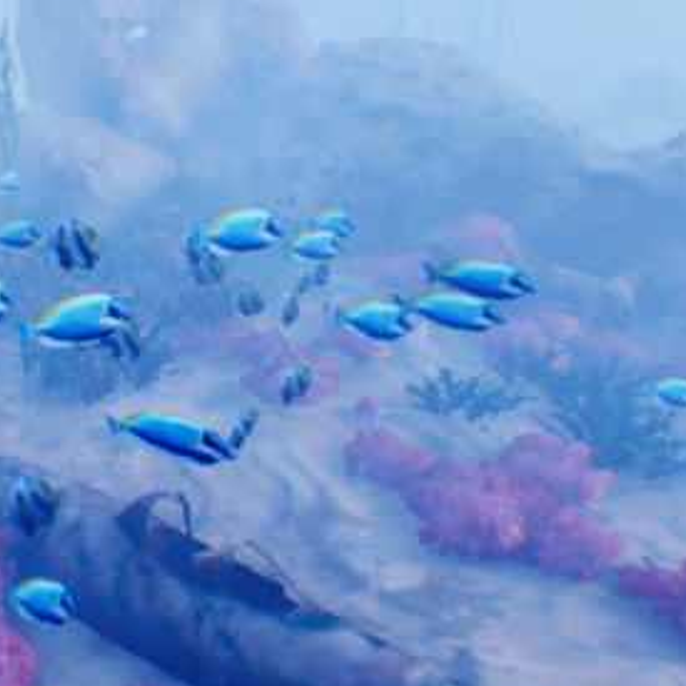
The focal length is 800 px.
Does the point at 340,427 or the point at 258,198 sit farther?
the point at 258,198

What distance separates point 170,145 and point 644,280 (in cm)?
1206

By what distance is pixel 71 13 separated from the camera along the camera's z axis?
1911cm

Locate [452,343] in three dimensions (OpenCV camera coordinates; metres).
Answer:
(1.89, -0.07, 15.81)

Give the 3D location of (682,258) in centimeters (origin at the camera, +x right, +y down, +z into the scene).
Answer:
(650, -181, 1758)

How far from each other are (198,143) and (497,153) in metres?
8.07

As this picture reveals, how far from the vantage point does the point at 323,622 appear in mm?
6839

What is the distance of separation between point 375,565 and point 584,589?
2059mm

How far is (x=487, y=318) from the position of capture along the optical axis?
21.1 ft

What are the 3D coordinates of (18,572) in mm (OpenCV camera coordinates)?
(-3617, 2536, 8539)

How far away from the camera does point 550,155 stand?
18749 millimetres

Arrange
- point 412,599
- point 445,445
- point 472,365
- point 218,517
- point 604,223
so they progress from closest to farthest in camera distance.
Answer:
point 412,599
point 218,517
point 445,445
point 472,365
point 604,223

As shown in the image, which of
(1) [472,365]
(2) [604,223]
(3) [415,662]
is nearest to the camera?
(3) [415,662]

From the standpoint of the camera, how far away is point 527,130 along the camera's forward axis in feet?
62.1

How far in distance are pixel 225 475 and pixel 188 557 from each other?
11.8 ft

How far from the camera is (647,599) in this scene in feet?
28.0

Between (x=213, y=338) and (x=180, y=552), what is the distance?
722 cm

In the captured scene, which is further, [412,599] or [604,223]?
[604,223]

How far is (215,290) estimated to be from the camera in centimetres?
1551

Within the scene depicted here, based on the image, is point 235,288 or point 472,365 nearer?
point 472,365

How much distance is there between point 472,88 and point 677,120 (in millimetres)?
16627

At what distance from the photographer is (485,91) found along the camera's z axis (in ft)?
75.4

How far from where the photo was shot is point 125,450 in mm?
11196
